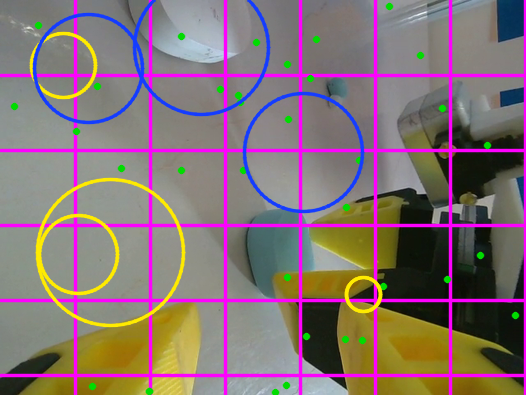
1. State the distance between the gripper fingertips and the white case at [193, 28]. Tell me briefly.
11.8 cm, roughly.
